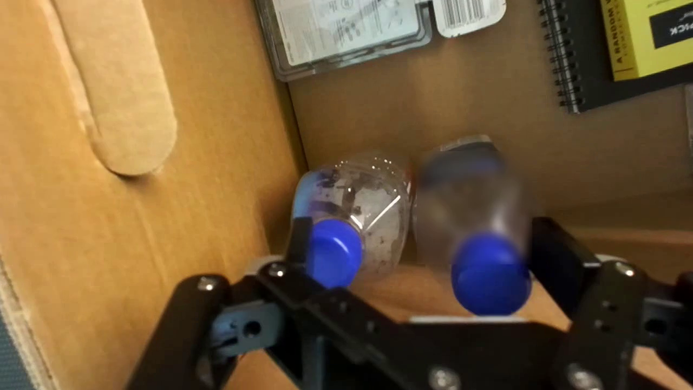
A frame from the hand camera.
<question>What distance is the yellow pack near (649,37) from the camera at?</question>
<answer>The camera is 24.4 cm from the yellow pack near (649,37).</answer>
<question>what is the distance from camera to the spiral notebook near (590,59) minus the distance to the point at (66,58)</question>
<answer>By about 15.0 cm.</answer>
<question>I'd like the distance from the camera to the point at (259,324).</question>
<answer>It's 11.5 cm away.</answer>
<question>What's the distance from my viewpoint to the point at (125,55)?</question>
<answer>Close to 13.7 cm.</answer>
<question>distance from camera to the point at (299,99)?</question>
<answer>Roughly 33.0 cm from the viewpoint.</answer>
